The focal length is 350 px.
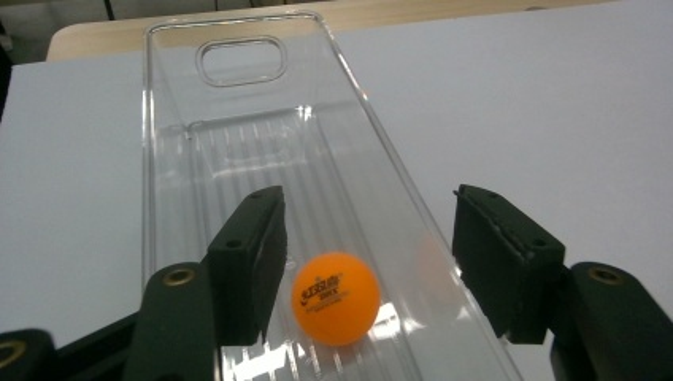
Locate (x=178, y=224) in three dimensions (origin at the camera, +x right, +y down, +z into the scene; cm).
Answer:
(-9.2, 2.0, 19.9)

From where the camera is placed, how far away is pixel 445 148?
0.25 metres

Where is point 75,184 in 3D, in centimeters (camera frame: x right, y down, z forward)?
(-16.3, -0.4, 21.4)

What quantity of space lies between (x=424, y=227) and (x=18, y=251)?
23.0 centimetres

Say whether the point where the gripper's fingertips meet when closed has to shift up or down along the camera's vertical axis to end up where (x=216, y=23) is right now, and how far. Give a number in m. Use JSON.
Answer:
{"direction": "up", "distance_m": 0.104}

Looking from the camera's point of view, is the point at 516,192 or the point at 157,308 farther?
the point at 516,192

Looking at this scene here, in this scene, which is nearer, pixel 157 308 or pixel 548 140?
pixel 157 308

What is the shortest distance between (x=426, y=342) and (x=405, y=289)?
0.03 meters

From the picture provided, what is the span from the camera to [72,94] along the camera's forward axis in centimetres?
25.8

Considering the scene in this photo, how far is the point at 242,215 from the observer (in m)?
0.09

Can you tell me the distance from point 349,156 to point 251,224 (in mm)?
164

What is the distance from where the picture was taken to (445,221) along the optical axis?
0.21m

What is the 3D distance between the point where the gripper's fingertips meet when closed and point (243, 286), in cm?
5.1

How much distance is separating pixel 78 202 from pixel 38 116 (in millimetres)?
89

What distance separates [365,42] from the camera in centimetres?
32.6

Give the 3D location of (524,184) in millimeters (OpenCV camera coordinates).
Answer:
(130, -4, 237)

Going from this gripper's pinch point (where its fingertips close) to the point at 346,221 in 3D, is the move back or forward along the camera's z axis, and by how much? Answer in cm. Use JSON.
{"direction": "forward", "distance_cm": 9.6}

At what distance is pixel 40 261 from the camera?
186 mm

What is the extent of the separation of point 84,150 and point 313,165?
0.505ft

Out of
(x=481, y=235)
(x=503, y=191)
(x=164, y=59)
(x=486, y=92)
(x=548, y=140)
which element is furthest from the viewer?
(x=486, y=92)

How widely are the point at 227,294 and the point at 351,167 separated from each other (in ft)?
0.55

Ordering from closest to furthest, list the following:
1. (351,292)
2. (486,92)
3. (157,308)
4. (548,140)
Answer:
(157,308)
(351,292)
(548,140)
(486,92)

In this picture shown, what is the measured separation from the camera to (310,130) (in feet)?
0.83

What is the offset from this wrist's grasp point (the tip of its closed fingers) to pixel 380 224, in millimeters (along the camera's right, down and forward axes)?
(17, 13, 97)

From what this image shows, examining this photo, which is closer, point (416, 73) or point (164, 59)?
point (164, 59)

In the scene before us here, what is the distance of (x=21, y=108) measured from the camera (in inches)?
9.72

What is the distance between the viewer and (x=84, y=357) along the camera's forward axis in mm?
61
